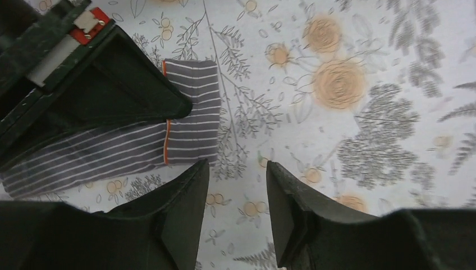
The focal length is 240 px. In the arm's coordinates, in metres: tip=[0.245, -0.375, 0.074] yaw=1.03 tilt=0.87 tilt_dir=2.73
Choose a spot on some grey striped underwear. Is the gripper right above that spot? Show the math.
Grey striped underwear: at (104, 153)
Where the gripper would land: (246, 158)
Offset right in the image: about -0.125 m
Offset up in the image: about 0.003 m
Image right, in the arm's axes = (cos(yaw), sin(yaw)) = (cos(1.03), sin(1.03)) = (0.515, 0.857)
Image up, in the arm's axes = (-sin(yaw), cos(yaw)) = (-0.857, 0.515)
Move = offset right * image right + offset up * image up = -0.125 * (0.515, 0.857) + 0.003 * (-0.857, 0.515) = (-0.067, -0.106) m
Target = tip + move = (0.245, -0.375) + (-0.067, -0.106) = (0.178, -0.481) m
Length of the move = sqrt((-0.067)^2 + (-0.106)^2) = 0.125 m
Lined up (within 0.02 m)? 0.125 >= 0.02, so no
